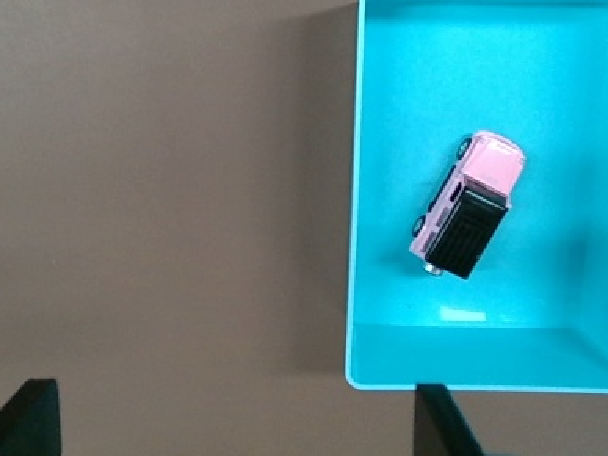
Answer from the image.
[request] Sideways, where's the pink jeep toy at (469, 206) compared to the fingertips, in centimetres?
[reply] 16.4 cm to the right
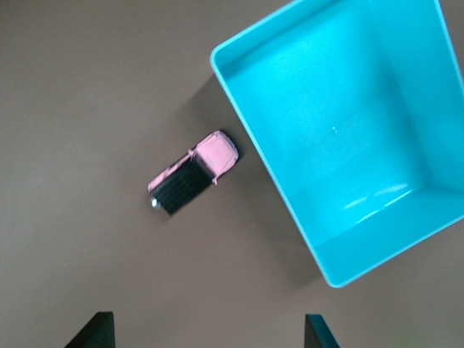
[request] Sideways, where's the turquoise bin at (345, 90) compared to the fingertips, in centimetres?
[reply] 16.0 cm to the right
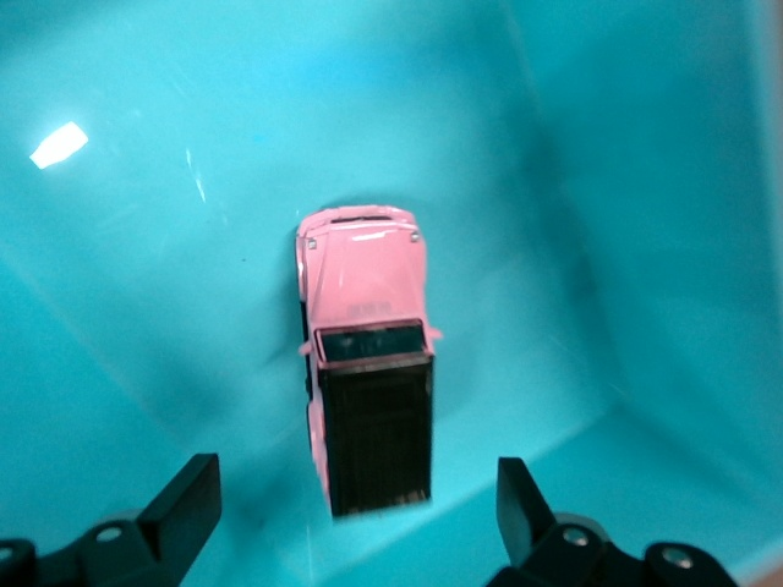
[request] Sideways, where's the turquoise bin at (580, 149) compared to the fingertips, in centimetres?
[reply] 9.0 cm to the right
